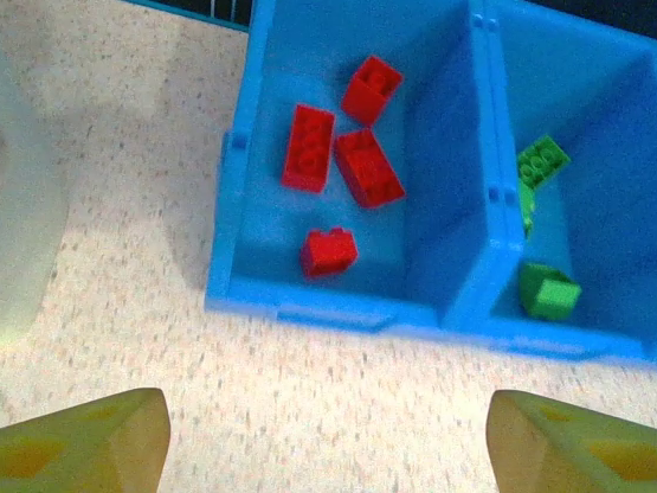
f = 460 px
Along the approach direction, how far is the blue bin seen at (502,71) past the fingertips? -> Around 25.3 cm forward.
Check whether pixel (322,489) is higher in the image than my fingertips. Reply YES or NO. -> NO.
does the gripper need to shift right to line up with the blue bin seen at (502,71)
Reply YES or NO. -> YES
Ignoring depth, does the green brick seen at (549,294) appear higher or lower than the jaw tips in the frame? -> In the frame, the green brick seen at (549,294) appears higher than the jaw tips.
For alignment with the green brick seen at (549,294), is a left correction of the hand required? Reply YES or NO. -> NO
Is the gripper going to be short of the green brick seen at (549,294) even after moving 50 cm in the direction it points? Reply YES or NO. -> NO
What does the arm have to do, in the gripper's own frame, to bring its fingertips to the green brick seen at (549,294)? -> It's 16.6 cm right, 11.4 cm down and 22.3 cm forward.
